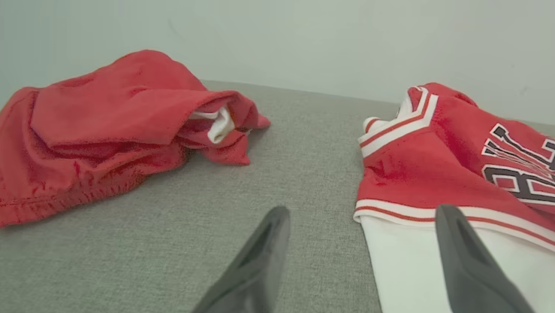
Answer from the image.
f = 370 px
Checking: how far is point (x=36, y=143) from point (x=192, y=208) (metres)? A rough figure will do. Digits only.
0.11
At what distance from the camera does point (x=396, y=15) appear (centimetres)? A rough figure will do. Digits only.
56
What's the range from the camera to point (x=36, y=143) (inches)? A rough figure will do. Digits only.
11
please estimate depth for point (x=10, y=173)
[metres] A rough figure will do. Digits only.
0.26
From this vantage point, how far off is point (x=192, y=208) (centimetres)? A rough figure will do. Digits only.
26
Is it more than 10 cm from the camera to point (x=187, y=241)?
yes
